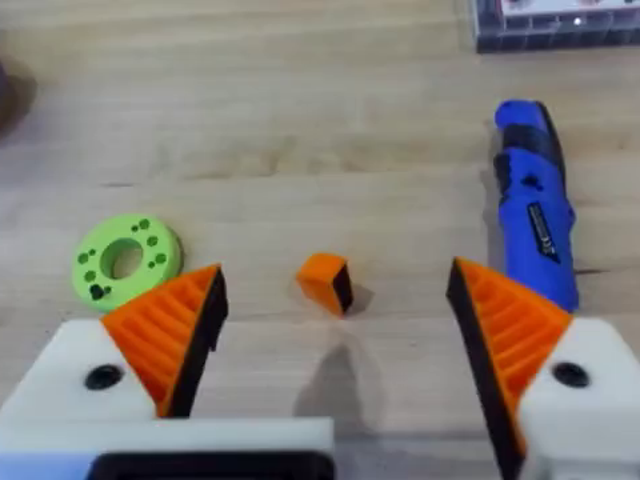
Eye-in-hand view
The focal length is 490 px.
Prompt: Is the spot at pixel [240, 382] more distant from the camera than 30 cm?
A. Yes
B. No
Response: A

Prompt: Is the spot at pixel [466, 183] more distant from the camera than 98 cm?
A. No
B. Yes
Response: A

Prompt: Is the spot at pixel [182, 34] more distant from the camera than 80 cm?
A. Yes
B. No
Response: B

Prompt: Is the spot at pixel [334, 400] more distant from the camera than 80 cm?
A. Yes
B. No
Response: B

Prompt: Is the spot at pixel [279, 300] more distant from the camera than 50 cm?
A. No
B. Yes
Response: A

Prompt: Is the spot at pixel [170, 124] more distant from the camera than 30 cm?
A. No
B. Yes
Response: B

